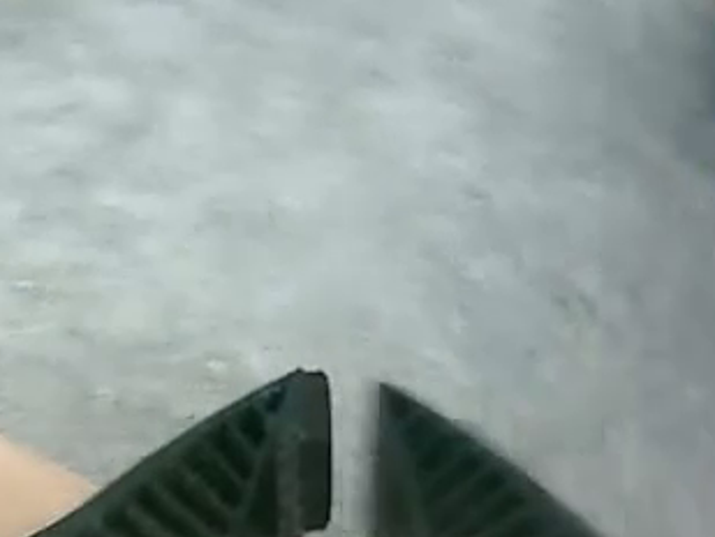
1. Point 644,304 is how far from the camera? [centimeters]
23.4
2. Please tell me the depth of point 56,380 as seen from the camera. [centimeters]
24.1
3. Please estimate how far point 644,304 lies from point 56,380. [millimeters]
133
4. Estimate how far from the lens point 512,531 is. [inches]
4.1
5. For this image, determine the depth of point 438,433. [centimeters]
12.3
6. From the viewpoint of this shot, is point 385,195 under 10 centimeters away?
No.
